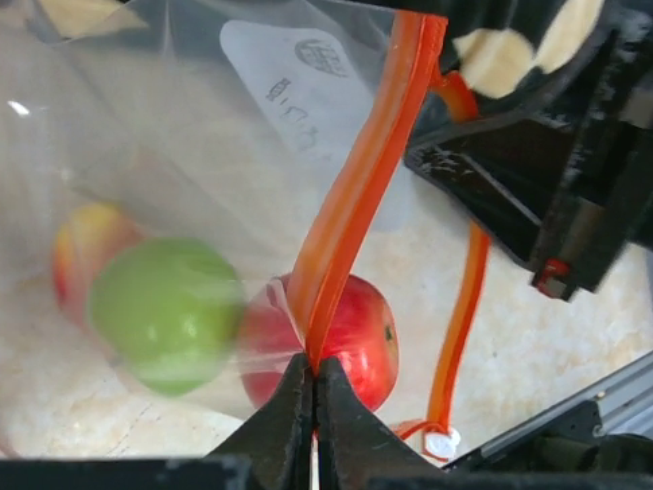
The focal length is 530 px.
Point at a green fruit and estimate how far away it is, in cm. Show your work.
Location: (166, 300)
Edges: (118, 256), (224, 362)
Size in the image = √((224 − 118)² + (362 − 256)²) = 150 px
Real size ≈ 7.6 cm
Depth = focal length × real size ÷ size in the image = 530 × 7.6 ÷ 150 = 26.9 cm
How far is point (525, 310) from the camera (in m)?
0.57
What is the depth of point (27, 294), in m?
0.35
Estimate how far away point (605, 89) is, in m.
0.14
